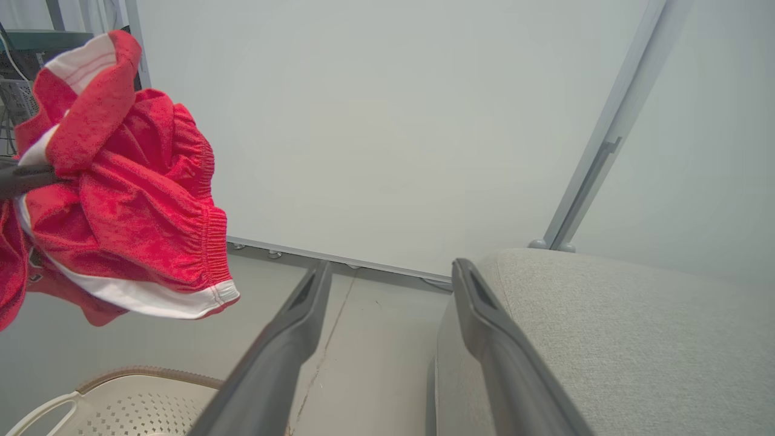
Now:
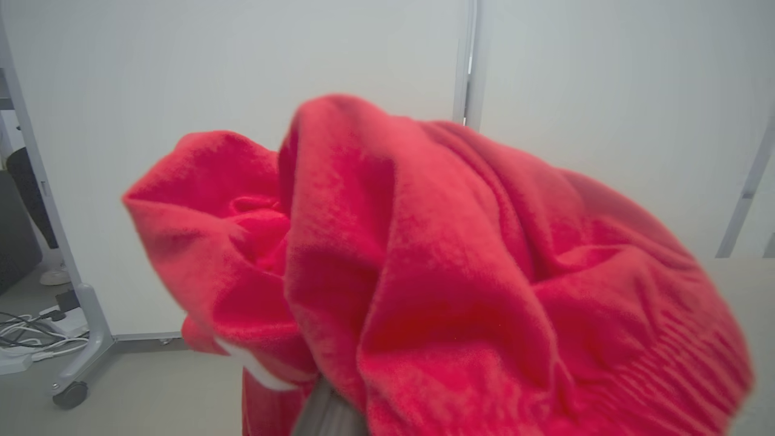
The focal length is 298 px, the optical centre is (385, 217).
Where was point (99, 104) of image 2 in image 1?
out of view
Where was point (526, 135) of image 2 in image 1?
[715, 110]
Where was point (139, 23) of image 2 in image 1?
out of view
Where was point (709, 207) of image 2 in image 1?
out of view
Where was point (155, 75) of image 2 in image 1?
out of view
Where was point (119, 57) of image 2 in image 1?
out of view
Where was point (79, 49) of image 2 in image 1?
out of view
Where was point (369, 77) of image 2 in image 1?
out of view
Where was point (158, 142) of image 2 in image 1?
[262, 33]
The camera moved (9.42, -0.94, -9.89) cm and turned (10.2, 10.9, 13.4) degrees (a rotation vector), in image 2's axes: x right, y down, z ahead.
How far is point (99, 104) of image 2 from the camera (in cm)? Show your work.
In image 1: out of view, so can't triangulate
Depth ≈ 61.1 cm
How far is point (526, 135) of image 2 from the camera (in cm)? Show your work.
In image 1: (715, 110)
Lens distortion: too large to triangulate
Depth ≈ 80.3 cm
